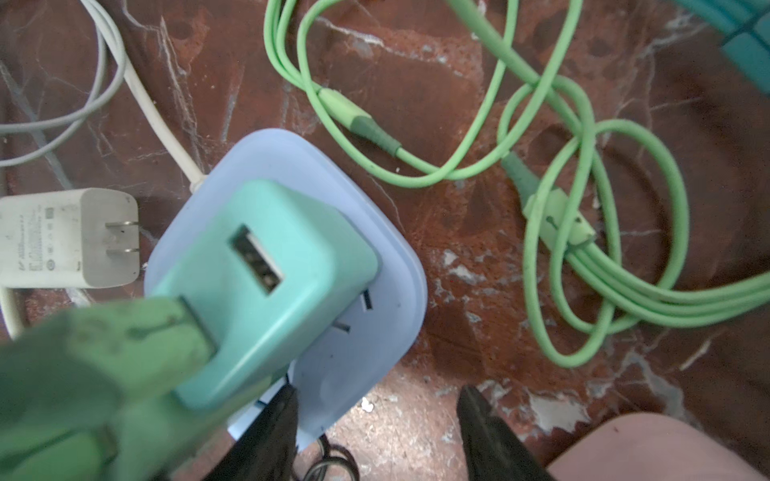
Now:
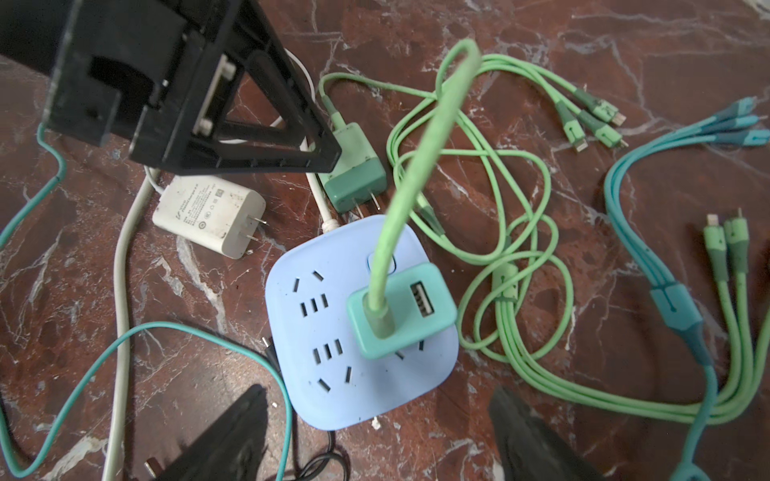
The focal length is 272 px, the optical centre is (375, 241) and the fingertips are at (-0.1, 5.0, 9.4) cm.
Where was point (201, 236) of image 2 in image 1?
[57, 278]
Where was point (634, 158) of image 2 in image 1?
out of view
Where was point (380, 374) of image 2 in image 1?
[326, 362]
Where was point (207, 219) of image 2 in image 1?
[52, 255]
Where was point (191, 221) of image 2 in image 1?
[37, 266]
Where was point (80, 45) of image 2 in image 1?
out of view
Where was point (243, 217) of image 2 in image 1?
[98, 230]
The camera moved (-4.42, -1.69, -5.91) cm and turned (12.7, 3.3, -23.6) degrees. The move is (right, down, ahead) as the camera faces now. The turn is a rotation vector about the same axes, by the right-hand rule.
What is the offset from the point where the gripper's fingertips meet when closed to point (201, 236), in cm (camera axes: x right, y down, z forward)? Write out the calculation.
In image 1: (57, 278)
Lens distortion: small
Without the rotation = (57, 278) rotated by (-12.7, -3.3, 23.6) degrees = (18, 198)
Shift in x = 18 - 201 = -183 px
Pixels from centre = 18 - 375 = -357 px
Depth = (focal length · move right - pixels from centre · move ahead) / shift = (272 · (-4.42) - (-357) · (-5.91)) / (-183) = (-1202.24 - 2109.87) / (-183) = -3312.11 / (-183) = 18.1 cm
Right of the camera = (x - centre x) · depth / focal length = (201 - 375) · 18.1 / 272 = -11.6 cm
Down from the camera = (y - centre y) · depth / focal length = (236 - 241) · 18.1 / 272 = -0.3 cm
From the fingertips = (right, down, depth) - fingertips = (-11.6, -0.3, 18.1) - (-0.1, 5.0, 9.4) = (-11.5, -5.3, 8.7) cm
If I closed now, would that point be between the fingertips? no
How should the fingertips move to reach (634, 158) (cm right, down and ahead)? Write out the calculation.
In image 1: out of view, so can't triangulate
Estimated depth ≈ 18.5 cm
Right of the camera ≈ 17.7 cm
Down from the camera ≈ -5.3 cm
From the fingertips = (right, down, depth) - fingertips = (17.7, -5.3, 18.5) - (-0.1, 5.0, 9.4) = (17.8, -10.3, 9.1) cm
If I closed now, would that point be between the fingertips? no
